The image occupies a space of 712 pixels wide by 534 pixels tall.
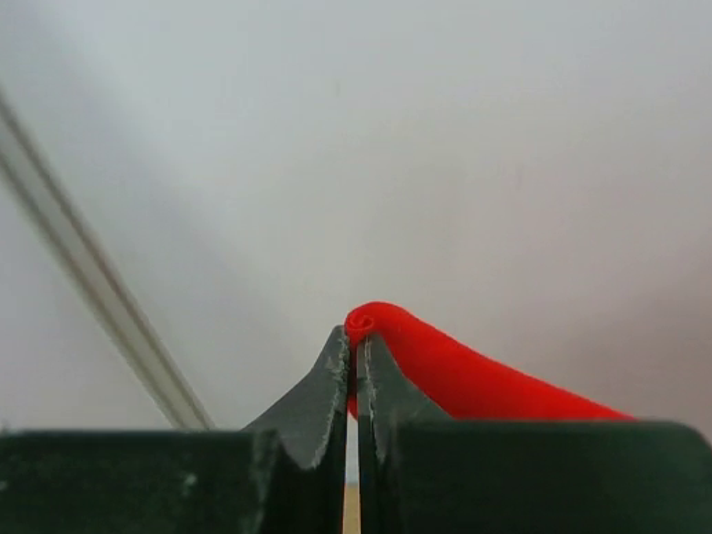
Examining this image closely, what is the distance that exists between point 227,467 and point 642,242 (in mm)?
469

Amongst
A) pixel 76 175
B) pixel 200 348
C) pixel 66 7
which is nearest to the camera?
pixel 66 7

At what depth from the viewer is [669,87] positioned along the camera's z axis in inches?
13.97

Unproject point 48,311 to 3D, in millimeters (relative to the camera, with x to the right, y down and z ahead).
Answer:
(-266, 39, 470)

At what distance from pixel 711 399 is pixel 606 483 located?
2.078 ft

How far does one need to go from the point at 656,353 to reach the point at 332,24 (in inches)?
16.51

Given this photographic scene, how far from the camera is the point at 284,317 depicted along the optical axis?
0.54m

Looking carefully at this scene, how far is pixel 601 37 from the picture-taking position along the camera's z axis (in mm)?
341

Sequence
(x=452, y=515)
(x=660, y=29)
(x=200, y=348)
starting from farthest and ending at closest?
(x=200, y=348), (x=660, y=29), (x=452, y=515)

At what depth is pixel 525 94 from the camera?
1.212 ft

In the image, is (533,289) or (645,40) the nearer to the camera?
(645,40)

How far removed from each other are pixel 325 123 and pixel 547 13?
0.17 m

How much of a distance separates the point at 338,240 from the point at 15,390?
11.20 inches

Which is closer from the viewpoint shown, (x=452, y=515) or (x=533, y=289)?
(x=452, y=515)

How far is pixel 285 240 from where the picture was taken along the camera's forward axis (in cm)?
47.3

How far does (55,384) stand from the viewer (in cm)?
46.8

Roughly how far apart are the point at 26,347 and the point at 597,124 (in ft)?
1.56

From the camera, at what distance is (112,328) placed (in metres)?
0.54

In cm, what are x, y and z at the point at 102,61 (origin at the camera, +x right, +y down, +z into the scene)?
(-18.0, -14.6, 38.9)

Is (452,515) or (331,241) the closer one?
(452,515)

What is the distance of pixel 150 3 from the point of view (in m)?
0.36

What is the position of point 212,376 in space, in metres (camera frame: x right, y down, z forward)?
(-0.161, 0.123, 0.610)

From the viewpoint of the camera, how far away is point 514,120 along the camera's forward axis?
382 millimetres
